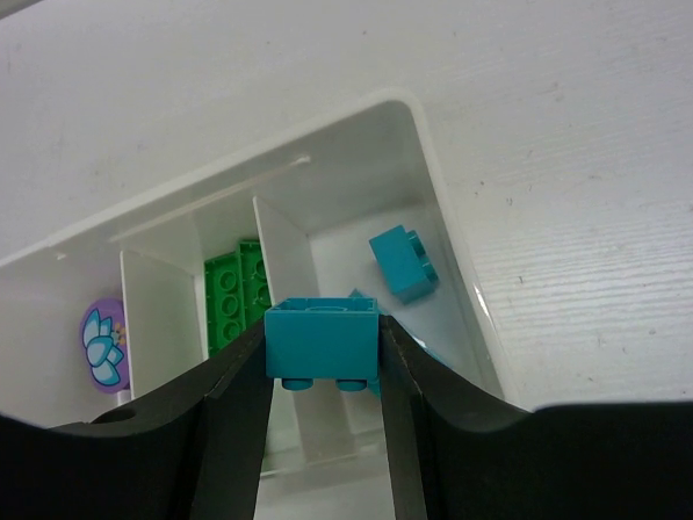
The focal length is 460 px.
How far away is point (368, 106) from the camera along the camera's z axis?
18.8 centimetres

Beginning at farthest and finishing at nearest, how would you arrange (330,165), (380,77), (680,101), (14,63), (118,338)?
1. (14,63)
2. (380,77)
3. (118,338)
4. (680,101)
5. (330,165)

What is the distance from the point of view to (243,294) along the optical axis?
0.876 feet

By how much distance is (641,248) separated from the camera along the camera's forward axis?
22.7 cm

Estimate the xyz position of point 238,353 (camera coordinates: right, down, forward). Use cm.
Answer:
(-2.6, 2.2, 10.9)

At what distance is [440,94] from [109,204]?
25.9 cm

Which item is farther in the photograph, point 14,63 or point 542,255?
point 14,63

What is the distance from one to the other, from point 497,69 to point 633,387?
0.622 ft

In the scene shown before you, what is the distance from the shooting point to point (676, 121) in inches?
9.27

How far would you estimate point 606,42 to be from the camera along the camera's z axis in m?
0.257

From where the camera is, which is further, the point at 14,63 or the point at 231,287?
the point at 14,63

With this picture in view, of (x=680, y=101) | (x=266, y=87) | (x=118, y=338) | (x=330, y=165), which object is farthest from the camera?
(x=266, y=87)

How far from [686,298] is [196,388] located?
9.00 inches

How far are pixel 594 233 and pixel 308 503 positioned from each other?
21.1 cm

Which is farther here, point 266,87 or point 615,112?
point 266,87

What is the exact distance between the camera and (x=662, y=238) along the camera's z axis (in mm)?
225

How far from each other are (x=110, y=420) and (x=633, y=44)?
0.989ft

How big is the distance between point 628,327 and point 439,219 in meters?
0.121

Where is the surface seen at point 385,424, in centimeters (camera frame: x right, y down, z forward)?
(1.0, 4.2, 11.6)

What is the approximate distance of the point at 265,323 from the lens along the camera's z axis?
5.14 inches

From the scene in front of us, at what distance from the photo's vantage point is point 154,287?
10.33 inches

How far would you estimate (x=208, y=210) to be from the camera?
23.2 centimetres

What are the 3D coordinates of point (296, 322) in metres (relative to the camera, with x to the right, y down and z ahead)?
(-0.014, 0.017, 0.127)
